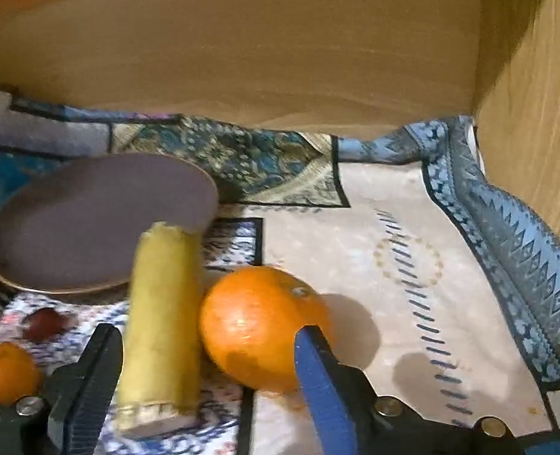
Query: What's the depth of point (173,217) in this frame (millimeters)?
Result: 285 mm.
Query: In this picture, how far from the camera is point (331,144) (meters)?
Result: 0.350 m.
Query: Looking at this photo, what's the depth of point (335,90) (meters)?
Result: 0.363 m.
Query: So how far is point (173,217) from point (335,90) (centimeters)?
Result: 20.9 cm.
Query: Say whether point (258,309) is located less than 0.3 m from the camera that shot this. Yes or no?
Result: Yes.
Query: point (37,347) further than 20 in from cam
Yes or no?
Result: No.
